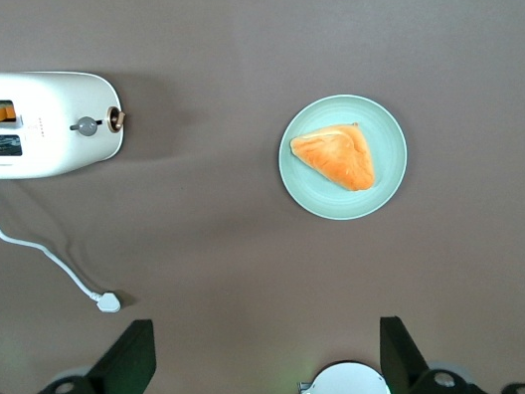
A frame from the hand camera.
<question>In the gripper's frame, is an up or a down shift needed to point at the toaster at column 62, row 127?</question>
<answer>up</answer>
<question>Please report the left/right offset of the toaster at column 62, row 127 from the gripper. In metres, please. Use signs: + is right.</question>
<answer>-0.274</answer>
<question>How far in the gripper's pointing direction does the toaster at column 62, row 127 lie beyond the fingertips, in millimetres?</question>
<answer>318</answer>
